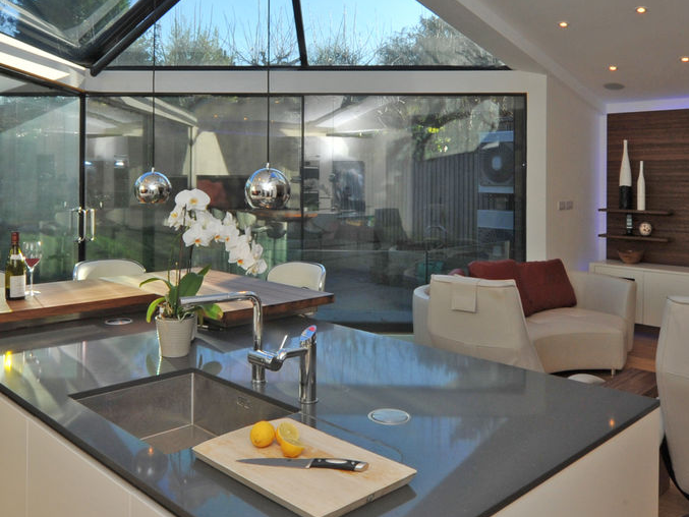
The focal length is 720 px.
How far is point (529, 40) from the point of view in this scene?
6.00 metres

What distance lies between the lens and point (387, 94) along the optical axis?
21.7 feet

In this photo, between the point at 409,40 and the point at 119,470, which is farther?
the point at 409,40

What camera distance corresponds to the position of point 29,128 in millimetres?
5421

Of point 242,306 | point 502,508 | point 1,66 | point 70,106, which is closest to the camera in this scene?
point 502,508

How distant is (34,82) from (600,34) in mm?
4483

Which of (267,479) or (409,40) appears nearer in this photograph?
(267,479)

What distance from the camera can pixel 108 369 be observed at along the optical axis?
2.27 metres

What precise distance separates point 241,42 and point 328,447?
17.7ft

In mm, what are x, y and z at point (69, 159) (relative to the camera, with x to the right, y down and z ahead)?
(-2356, -871, 6096)

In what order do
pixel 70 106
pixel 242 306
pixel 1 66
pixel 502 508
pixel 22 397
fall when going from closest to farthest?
pixel 502 508 < pixel 22 397 < pixel 242 306 < pixel 1 66 < pixel 70 106

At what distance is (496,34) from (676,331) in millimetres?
3688

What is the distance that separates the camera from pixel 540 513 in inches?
59.7

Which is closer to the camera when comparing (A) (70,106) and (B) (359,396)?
(B) (359,396)

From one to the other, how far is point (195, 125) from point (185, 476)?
544 cm

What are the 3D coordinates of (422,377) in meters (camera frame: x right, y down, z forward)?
(0.23, 0.34, 2.21)

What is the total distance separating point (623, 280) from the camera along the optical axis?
18.4 feet

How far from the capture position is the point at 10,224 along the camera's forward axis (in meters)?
5.08

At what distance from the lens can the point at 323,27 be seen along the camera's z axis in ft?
20.5

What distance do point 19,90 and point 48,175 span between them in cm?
74

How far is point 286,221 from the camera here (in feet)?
22.2

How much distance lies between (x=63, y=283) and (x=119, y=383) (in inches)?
55.0

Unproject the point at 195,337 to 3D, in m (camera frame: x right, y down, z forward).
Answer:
(-0.55, 0.28, 2.69)
